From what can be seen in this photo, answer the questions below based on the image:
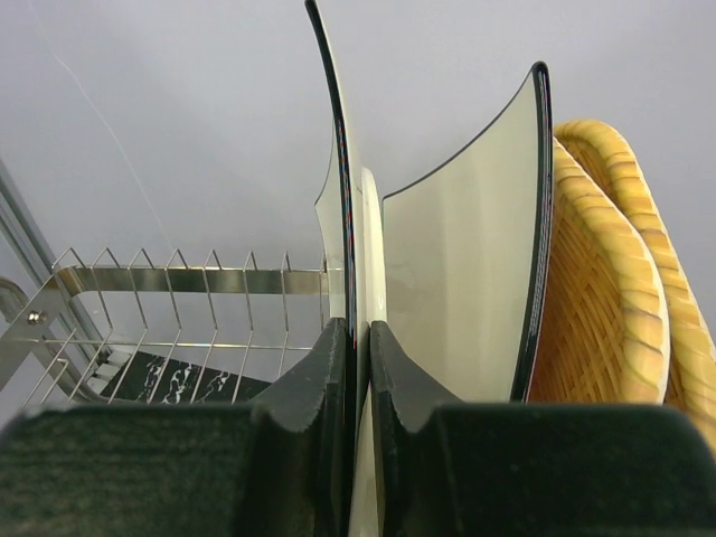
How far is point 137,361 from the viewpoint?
2.441ft

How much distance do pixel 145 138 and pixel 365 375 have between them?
0.442 meters

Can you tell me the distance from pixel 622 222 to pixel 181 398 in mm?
699

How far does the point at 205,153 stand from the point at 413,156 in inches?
8.64

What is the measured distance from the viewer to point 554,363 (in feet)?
0.564

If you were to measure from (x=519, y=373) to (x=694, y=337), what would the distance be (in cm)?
6.0

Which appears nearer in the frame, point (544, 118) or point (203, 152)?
point (544, 118)

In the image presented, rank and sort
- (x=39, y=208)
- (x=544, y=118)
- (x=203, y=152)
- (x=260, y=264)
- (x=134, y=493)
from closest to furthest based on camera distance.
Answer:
(x=134, y=493) → (x=544, y=118) → (x=203, y=152) → (x=260, y=264) → (x=39, y=208)

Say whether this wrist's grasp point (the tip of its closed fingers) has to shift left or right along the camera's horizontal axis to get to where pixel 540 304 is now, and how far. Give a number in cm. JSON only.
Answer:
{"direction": "right", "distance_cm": 5.5}

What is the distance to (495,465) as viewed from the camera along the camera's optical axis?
3.1cm

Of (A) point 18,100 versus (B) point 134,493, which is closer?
(B) point 134,493

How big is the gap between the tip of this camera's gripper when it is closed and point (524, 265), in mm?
58

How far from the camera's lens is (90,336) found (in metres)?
0.737

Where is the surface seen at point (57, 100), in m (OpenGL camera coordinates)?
(-0.325, 0.185, -0.462)

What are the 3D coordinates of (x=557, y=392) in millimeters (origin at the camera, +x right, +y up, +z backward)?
(74, -45, -165)

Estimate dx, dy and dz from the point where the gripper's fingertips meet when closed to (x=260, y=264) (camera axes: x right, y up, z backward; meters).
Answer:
(-0.124, 0.030, -0.391)

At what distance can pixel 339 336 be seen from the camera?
4.95 inches

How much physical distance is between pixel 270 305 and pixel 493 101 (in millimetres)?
387

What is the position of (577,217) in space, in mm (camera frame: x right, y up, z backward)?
(75, 19, -152)

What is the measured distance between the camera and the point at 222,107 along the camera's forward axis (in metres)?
0.420

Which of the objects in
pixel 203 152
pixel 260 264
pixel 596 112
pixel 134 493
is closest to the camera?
pixel 134 493

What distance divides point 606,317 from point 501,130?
7.6cm

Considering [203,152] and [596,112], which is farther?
[203,152]

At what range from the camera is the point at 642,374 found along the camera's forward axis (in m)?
0.115

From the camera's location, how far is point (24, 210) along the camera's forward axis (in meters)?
0.583

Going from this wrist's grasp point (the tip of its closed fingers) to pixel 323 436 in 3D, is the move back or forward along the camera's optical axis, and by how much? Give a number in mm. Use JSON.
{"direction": "back", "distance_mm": 81}

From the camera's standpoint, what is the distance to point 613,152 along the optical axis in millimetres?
173
